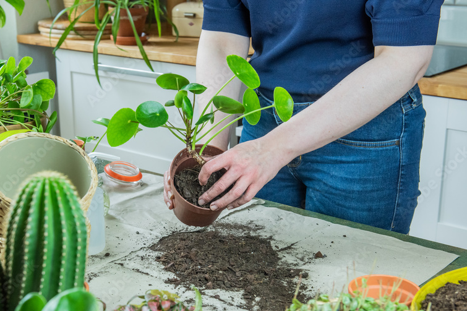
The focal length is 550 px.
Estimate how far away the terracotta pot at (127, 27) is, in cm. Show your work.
Opposite edges: (132, 7), (132, 45)
Physical span ≈ 16.9 cm
Apparent span = 45 − 7 = 38 px
Depth = focal length × physical span ÷ apparent span = 550 × 16.9 ÷ 38 = 244.6 cm
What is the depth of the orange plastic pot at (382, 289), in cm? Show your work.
Opposite edges: (350, 281), (415, 294)
Physical span ≈ 9.1 cm
Apparent span = √((415 − 350)² + (294 − 281)²) = 66 px
Depth = focal length × physical span ÷ apparent span = 550 × 9.1 ÷ 66 = 75.8 cm
